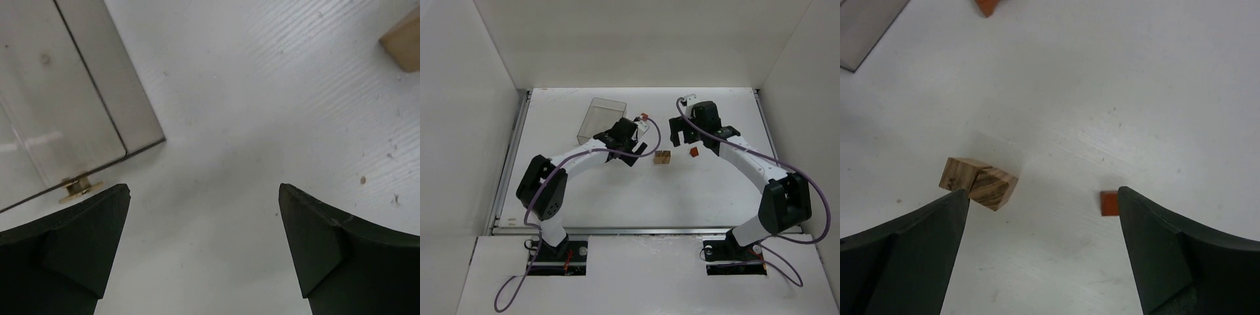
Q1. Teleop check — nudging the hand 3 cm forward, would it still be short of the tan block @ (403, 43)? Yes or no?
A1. yes

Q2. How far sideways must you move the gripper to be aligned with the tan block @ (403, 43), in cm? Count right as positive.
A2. 11.2

